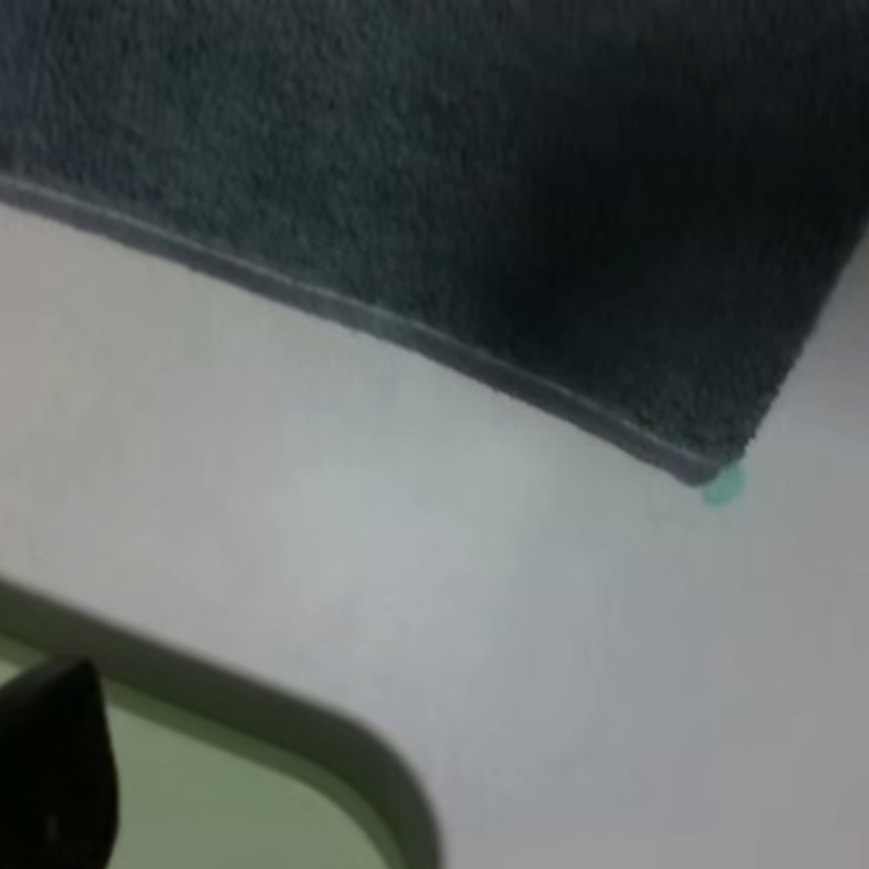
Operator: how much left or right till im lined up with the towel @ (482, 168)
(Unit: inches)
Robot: Looks like 0.4 inches to the left.
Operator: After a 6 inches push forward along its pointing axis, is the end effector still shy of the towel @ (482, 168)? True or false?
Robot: False.
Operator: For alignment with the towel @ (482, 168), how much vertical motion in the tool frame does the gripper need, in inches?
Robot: The towel @ (482, 168) is 1.7 inches up.
